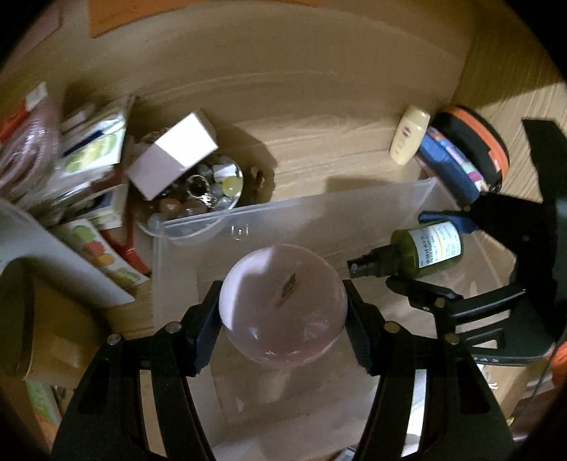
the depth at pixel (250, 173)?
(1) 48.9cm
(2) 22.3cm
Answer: (2)
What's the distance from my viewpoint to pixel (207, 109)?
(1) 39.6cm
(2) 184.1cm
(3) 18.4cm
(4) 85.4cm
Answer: (3)
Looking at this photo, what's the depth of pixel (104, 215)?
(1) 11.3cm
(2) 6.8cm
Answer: (1)
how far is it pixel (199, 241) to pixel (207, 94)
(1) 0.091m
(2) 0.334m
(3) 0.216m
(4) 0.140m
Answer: (4)
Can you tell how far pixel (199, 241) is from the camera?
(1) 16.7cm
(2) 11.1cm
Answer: (1)
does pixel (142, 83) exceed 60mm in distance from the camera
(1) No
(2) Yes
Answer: (2)
